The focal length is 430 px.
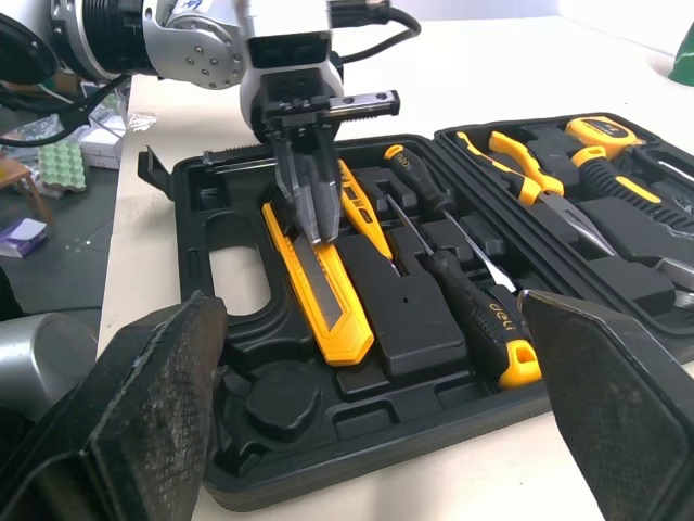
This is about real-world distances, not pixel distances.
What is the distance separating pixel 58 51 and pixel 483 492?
1.190 ft

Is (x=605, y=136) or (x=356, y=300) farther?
(x=605, y=136)

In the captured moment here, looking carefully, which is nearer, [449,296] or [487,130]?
[449,296]

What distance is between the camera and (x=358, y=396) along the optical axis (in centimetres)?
17.1

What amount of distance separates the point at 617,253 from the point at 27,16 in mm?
386

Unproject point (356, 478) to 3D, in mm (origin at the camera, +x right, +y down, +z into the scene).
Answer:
(4, 79, 155)

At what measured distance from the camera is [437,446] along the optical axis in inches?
6.43

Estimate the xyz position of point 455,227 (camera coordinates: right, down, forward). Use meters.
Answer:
(0.064, -0.021, 0.249)

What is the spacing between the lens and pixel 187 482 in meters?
0.072

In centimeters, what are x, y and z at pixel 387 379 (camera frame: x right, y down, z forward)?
(1.7, 4.8, 17.6)

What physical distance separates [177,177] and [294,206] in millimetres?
92

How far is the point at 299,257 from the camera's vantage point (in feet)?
0.733

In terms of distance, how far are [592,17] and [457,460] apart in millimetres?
885

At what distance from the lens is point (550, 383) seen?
0.287 ft

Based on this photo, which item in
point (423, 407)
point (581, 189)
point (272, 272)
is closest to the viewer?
point (423, 407)

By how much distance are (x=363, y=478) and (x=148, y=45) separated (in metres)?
0.294

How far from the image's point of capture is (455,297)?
0.207 meters

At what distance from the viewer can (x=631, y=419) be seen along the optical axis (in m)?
0.063

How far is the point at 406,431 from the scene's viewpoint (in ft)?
0.523

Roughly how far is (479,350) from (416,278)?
0.046 meters

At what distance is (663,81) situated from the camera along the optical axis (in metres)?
0.529

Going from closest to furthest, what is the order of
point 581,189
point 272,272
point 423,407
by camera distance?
1. point 423,407
2. point 272,272
3. point 581,189

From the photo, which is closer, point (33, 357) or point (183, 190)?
point (183, 190)
